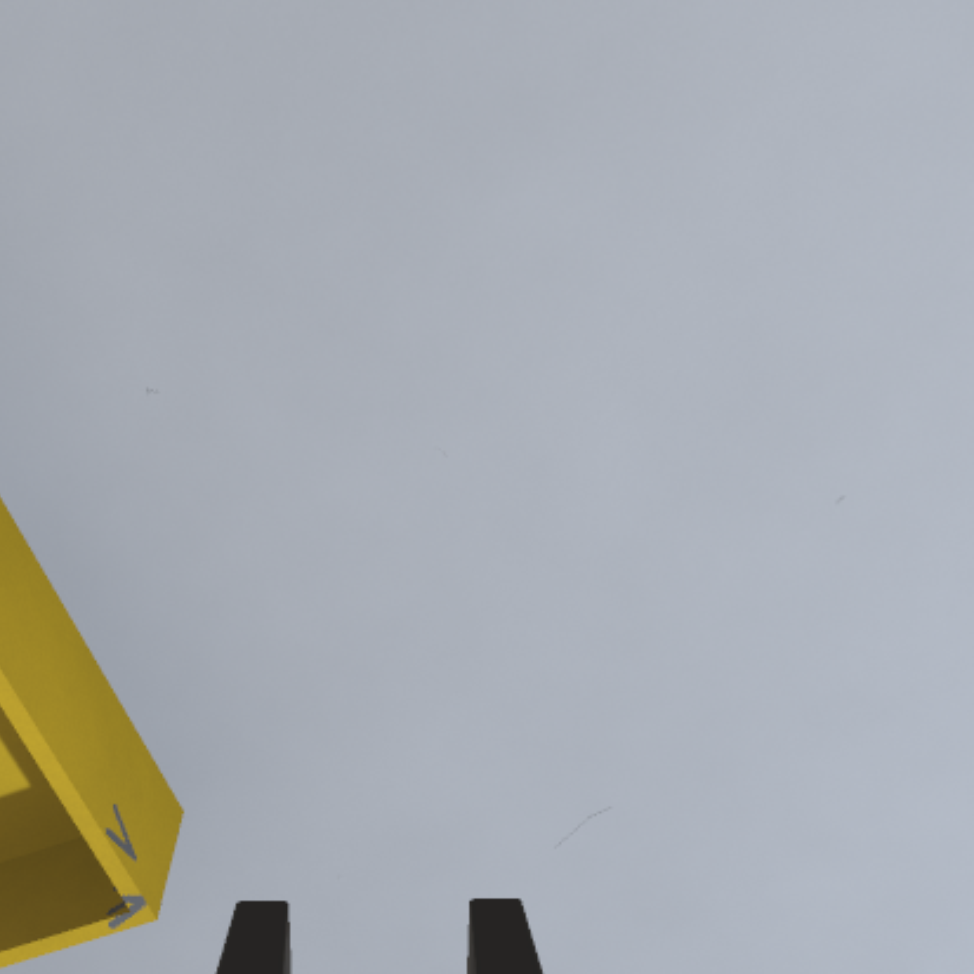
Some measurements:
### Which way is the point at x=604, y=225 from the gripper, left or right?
right

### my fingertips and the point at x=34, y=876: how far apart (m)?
0.174

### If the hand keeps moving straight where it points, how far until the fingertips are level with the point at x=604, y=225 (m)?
0.133

